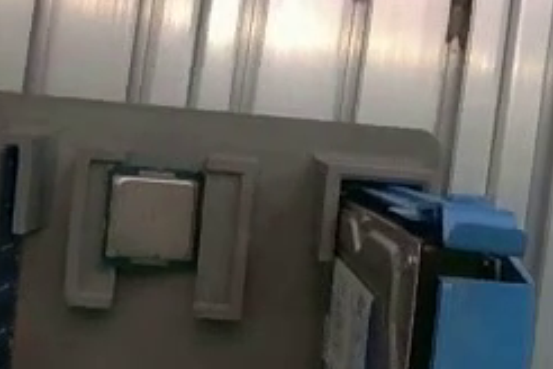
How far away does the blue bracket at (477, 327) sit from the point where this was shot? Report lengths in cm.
18.6 cm
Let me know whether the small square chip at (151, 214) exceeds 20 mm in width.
yes
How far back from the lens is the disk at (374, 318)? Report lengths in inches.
8.9 in
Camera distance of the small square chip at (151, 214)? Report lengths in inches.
12.8 in
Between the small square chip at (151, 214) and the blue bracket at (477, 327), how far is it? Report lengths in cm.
16.4 cm
